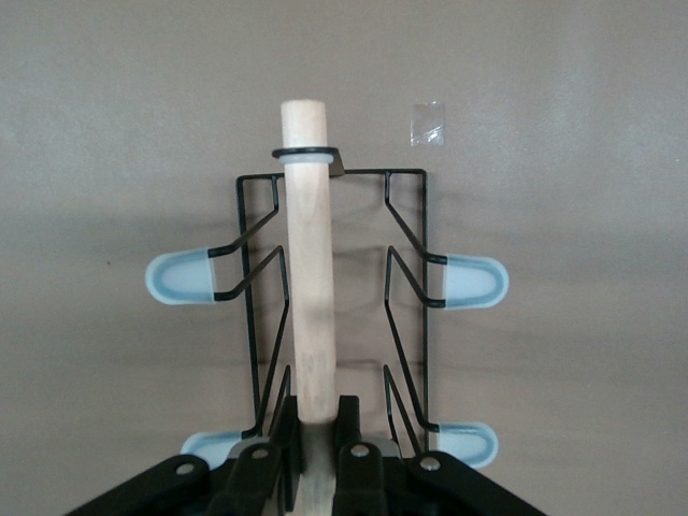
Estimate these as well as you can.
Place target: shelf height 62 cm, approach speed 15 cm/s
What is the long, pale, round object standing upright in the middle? A wooden rod
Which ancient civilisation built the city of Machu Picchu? The Inca built Machu Picchu in the fifteenth century.
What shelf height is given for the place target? 62 cm
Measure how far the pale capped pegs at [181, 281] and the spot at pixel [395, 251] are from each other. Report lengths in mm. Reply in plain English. roughly 183 millimetres
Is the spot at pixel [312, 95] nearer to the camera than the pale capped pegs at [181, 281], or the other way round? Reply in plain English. The pale capped pegs at [181, 281], by the look of it.
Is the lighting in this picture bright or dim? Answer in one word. Dim
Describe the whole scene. A black wire rack with pale blue tips on its prongs lies on a plain grey-beige surface. A light wooden rod runs down the middle, and black gripper jaws reach in from the bottom edge. A small clear piece of plastic lies near the top of the rack.
